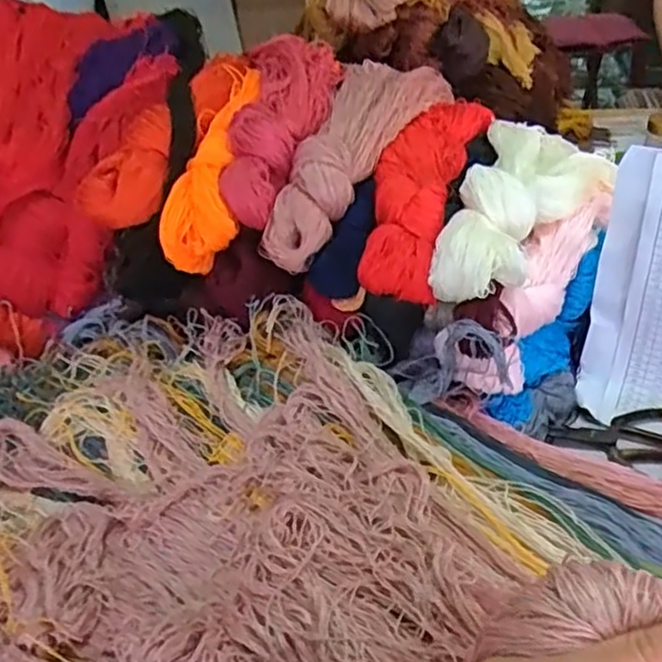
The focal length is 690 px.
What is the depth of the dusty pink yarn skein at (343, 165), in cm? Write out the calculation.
Edges: (429, 66), (263, 257)
Real size ≈ 27.0 cm
Size in the image = √((429 − 263)² + (257 − 66)²) = 253 px
Distance = focal length × real size / size in the image = 690 × 27.0 / 253 = 73.6 cm
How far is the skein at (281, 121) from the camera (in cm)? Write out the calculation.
Edges: (304, 39), (238, 221)
Real size ≈ 19.8 cm
Size in the image = √((304 − 238)² + (221 − 39)²) = 194 px
Distance = focal length × real size / size in the image = 690 × 19.8 / 194 = 70.4 cm
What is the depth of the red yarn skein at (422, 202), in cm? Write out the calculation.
Edges: (448, 103), (385, 296)
Real size ≈ 21.1 cm
Size in the image = √((448 − 385)² + (296 − 103)²) = 203 px
Distance = focal length × real size / size in the image = 690 × 21.1 / 203 = 71.7 cm
